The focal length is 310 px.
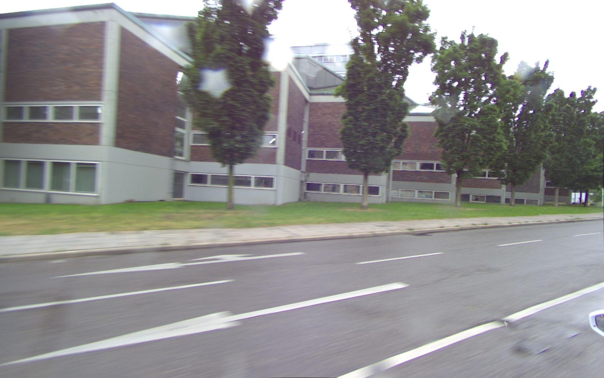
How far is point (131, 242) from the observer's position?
294 inches

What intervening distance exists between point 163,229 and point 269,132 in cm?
1316

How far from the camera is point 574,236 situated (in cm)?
1115

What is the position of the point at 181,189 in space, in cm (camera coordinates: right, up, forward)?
(-897, 15, 2254)

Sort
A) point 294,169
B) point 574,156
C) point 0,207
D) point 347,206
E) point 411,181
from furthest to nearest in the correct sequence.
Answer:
point 574,156 > point 411,181 > point 294,169 > point 347,206 > point 0,207

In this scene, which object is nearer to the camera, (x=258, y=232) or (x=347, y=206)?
(x=258, y=232)

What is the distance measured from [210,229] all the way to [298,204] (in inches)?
409

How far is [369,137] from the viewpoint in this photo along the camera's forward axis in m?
19.0

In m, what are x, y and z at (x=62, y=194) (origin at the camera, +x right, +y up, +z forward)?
(-12.75, -0.16, 16.30)

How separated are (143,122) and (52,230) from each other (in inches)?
448

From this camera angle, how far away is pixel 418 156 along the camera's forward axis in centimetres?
3265

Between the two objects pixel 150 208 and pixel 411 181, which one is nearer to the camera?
pixel 150 208

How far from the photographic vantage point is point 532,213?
22.0 meters

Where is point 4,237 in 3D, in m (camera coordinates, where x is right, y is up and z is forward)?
(-7.01, -1.04, 7.24)

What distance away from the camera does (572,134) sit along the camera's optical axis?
3559 cm

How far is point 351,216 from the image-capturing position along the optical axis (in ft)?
47.1

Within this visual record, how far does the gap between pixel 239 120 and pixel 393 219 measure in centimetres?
853

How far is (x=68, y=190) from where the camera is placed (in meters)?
16.2

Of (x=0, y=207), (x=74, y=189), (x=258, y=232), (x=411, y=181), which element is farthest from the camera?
(x=411, y=181)

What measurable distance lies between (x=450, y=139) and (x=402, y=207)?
8842 millimetres

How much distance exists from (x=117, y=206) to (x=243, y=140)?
19.8ft

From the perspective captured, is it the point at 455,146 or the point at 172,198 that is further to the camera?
the point at 455,146

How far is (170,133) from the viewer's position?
20.6m
